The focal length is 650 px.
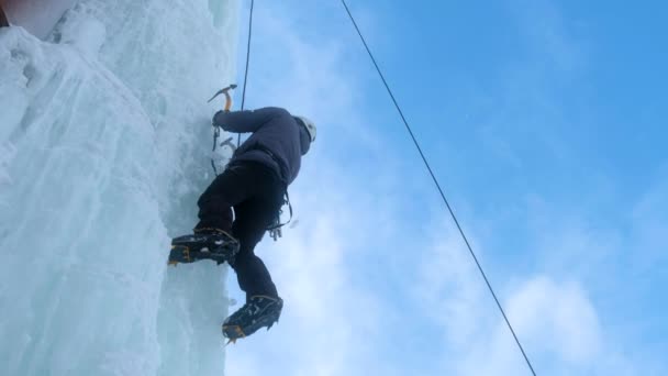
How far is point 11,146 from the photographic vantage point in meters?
2.46

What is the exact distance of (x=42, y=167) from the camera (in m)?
2.54

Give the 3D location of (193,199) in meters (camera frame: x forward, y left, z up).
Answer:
(3.44, 0.74, -0.06)

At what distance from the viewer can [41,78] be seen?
281 centimetres

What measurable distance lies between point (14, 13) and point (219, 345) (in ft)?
6.19

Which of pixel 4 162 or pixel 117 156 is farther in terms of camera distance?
pixel 117 156

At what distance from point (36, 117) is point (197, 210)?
98 cm

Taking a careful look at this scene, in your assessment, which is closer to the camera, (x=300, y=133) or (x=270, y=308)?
(x=270, y=308)

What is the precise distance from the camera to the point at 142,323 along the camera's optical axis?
2469 millimetres

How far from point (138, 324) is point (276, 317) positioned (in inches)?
31.3

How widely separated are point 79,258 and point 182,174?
1.10 metres

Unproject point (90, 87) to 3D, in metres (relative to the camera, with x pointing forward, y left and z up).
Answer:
(3.04, 1.13, 0.47)

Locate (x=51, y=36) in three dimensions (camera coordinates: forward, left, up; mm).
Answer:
(3574, 1546, 826)

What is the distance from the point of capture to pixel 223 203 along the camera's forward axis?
3053 millimetres

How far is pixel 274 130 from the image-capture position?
3688 millimetres

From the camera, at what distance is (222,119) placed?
385cm

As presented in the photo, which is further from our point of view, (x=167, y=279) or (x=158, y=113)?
(x=158, y=113)

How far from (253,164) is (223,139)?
814mm

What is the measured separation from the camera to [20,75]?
8.89ft

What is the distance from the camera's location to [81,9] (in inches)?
155

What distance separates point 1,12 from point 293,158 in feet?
5.26

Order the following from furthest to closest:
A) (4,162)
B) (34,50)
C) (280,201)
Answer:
(280,201) → (34,50) → (4,162)

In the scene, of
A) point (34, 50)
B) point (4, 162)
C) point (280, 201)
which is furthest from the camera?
point (280, 201)
